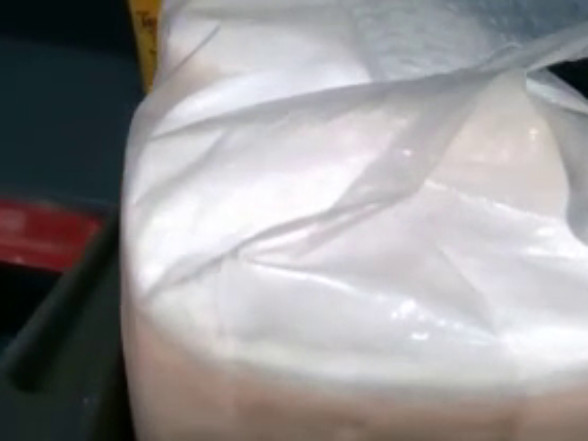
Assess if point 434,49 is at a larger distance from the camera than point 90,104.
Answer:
No
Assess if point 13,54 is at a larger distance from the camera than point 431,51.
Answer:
Yes
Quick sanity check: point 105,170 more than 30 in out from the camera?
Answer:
No
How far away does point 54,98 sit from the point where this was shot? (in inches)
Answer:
18.7 in
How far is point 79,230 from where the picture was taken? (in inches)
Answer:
16.6 in
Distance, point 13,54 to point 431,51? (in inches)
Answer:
18.5 in
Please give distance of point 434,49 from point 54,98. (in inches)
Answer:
16.7 in
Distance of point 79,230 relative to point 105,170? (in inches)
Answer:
1.6 in
